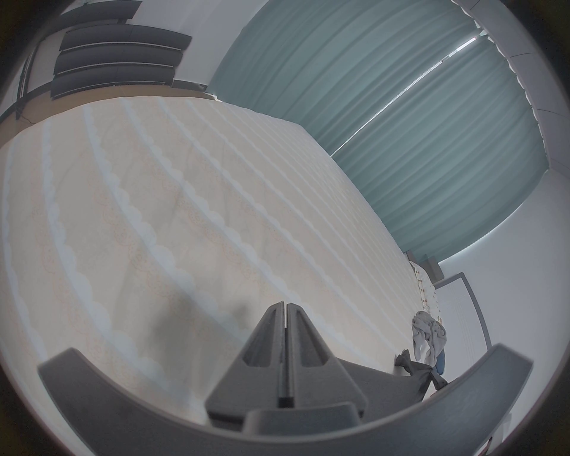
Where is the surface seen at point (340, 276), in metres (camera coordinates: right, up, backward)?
(0.117, -0.099, -0.299)

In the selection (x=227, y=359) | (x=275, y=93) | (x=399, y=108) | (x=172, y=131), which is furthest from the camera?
(x=275, y=93)

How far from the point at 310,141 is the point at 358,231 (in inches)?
26.07

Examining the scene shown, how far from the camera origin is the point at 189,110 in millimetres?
259

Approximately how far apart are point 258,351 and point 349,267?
13.10 inches

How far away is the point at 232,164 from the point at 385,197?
4.787ft

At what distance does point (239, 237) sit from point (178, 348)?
13.9 cm

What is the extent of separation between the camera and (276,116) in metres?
1.300

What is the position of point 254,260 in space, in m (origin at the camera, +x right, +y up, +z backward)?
(-0.037, -0.040, -0.191)

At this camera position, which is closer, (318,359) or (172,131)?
(318,359)

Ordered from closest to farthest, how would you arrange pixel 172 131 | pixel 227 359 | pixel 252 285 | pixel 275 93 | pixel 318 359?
pixel 318 359, pixel 227 359, pixel 252 285, pixel 172 131, pixel 275 93

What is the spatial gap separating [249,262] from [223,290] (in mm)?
48

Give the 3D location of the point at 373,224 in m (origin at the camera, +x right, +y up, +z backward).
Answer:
(0.497, 0.018, -0.778)

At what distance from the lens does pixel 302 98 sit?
3.723ft

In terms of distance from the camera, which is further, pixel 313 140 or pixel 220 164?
pixel 313 140

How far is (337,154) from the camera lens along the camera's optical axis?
1256mm

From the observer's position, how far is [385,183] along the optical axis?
47.59 inches

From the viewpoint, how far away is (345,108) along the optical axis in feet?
3.453

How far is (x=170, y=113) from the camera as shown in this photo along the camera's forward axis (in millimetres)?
215

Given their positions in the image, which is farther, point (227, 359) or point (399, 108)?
point (399, 108)

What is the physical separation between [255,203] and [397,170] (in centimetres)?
143.6

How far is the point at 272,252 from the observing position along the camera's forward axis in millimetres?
217

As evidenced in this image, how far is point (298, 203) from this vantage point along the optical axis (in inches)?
13.30
